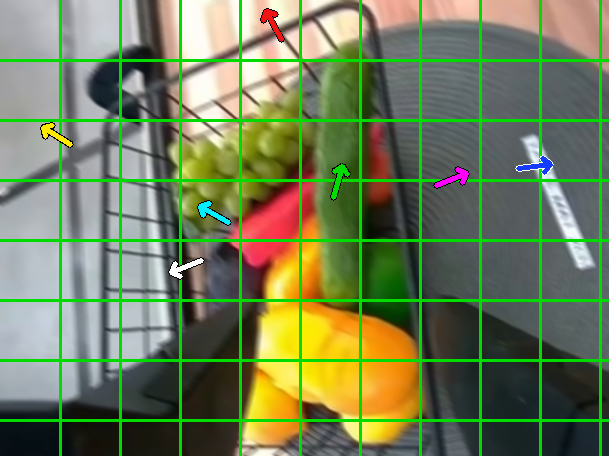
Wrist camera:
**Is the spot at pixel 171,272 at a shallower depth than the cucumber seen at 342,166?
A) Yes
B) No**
B)

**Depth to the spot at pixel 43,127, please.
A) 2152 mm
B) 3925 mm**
A)

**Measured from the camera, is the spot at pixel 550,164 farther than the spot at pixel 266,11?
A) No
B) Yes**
A)

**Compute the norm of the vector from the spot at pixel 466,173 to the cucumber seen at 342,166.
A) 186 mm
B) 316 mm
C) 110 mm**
C)

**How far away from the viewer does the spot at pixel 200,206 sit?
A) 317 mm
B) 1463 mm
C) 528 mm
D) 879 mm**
A)

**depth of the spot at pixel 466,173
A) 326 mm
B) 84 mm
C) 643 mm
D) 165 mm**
A)

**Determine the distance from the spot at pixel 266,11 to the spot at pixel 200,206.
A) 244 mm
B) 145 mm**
A)

